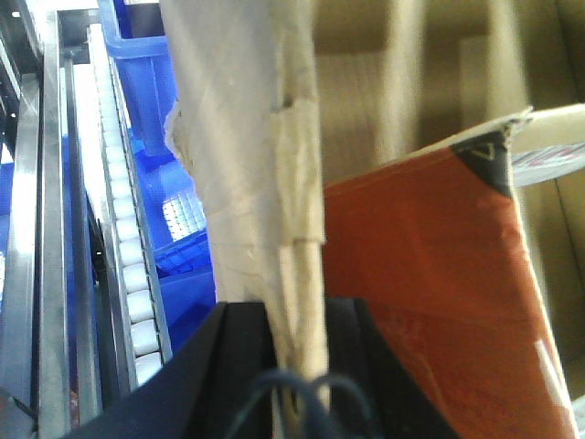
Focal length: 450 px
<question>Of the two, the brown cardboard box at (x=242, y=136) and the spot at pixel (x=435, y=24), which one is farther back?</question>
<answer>The spot at pixel (x=435, y=24)</answer>
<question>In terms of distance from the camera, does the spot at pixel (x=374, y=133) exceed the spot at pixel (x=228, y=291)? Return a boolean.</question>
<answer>True</answer>
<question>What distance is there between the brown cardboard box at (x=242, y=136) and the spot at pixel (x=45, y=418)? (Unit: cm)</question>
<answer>Approx. 34.1 centimeters</answer>
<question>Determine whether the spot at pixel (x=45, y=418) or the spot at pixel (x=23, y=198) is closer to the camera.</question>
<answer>The spot at pixel (x=45, y=418)</answer>
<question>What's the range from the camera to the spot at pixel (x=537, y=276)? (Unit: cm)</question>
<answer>Approx. 32.7 centimeters</answer>
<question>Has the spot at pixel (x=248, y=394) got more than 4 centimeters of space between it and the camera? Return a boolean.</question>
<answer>True</answer>
